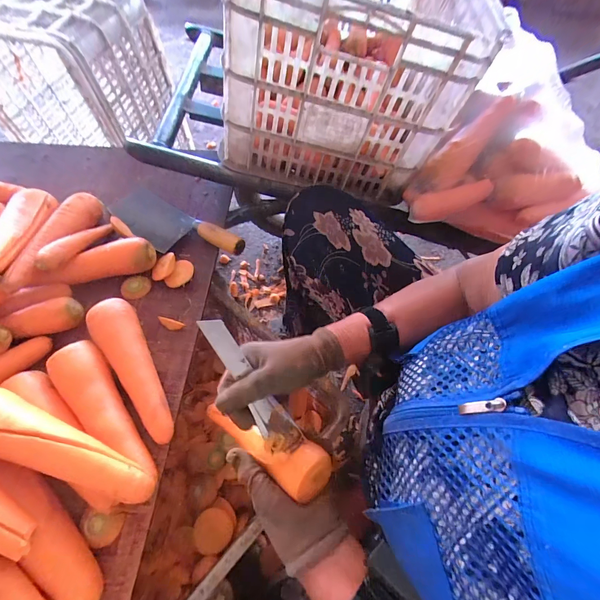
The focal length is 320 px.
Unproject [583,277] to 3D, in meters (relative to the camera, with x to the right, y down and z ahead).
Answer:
(0.186, -0.015, 0.211)

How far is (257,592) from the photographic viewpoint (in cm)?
60.0

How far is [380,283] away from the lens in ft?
1.482

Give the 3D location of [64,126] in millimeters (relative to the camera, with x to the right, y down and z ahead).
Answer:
(-685, -504, 936)

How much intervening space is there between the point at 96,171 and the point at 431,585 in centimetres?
80.5

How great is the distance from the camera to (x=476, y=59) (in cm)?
38.0

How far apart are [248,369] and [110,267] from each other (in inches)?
12.21

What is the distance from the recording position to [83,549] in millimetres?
334

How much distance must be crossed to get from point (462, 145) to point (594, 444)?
46.2 centimetres

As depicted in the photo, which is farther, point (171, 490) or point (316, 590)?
point (171, 490)

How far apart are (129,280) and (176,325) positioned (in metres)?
0.112

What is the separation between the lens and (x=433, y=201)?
1.625 ft

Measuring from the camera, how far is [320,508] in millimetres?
324

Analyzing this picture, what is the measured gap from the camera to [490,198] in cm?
48.9

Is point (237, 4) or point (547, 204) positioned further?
point (547, 204)

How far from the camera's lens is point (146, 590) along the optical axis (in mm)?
443

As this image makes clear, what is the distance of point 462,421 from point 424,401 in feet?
0.126

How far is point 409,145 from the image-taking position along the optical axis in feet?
1.595

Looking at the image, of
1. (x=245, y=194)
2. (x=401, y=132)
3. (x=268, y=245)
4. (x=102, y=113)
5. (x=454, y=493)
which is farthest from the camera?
(x=268, y=245)

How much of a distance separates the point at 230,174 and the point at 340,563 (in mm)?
548

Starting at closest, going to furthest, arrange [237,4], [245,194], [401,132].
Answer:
[237,4]
[401,132]
[245,194]

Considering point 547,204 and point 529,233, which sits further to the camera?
point 547,204

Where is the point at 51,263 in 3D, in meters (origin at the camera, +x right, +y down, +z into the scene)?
(-0.351, -0.051, 0.455)
